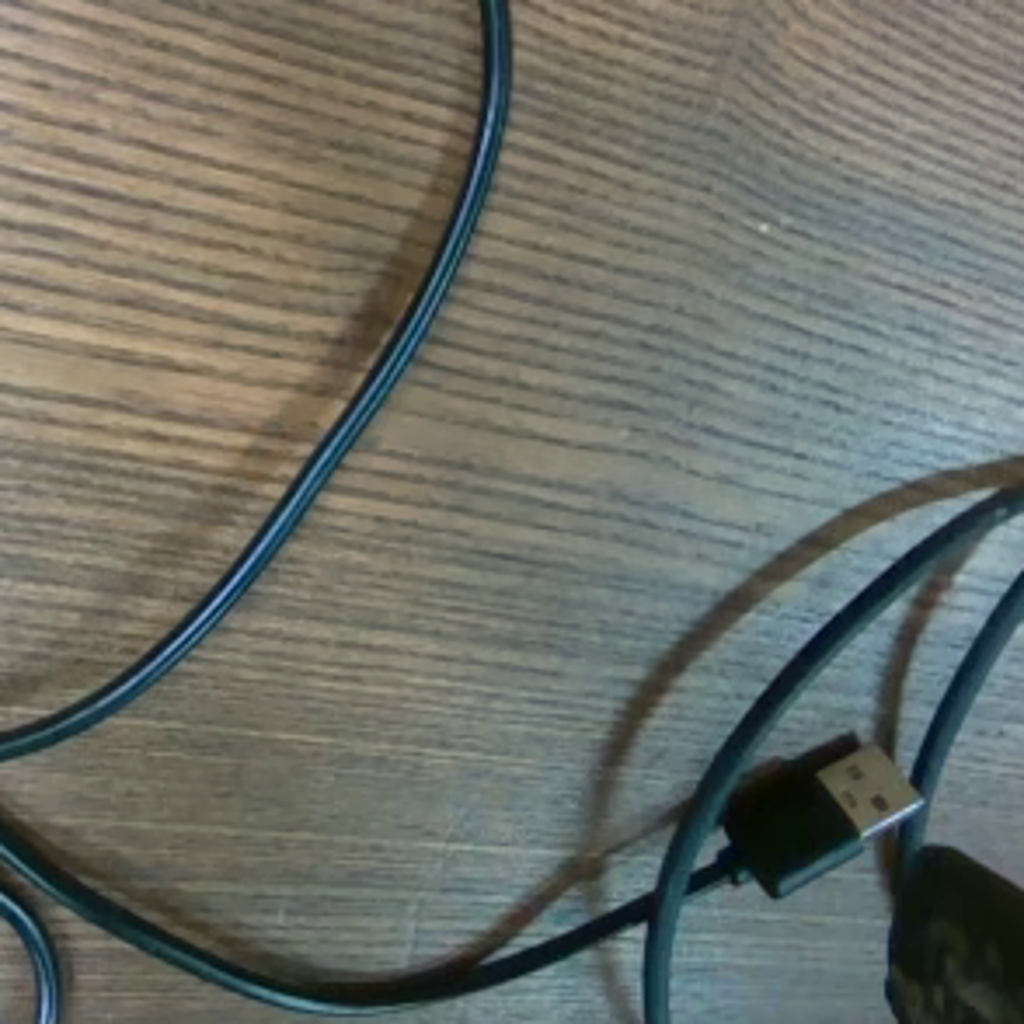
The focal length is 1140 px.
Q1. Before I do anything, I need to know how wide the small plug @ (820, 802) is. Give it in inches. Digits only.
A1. 0.6

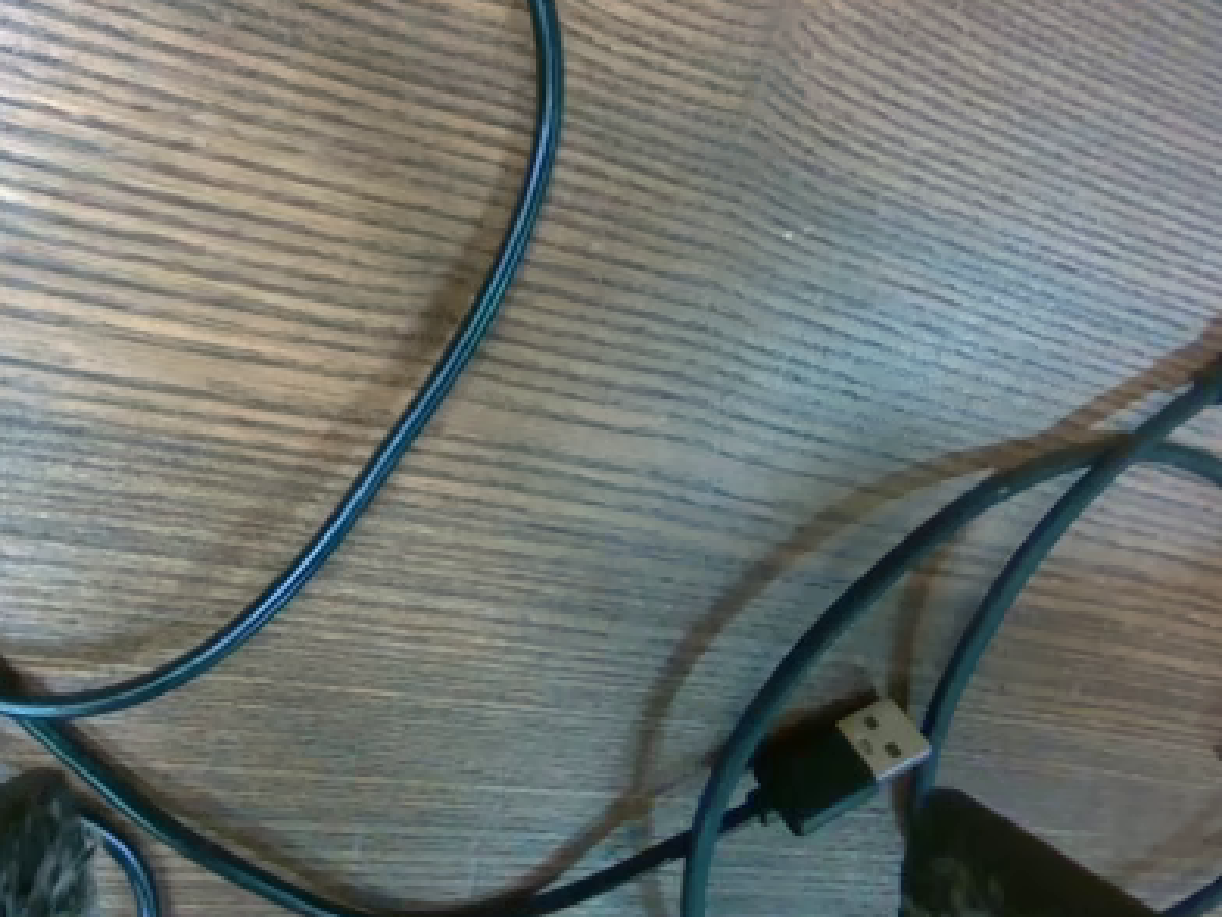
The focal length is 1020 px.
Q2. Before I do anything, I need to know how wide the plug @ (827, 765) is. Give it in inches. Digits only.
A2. 0.6

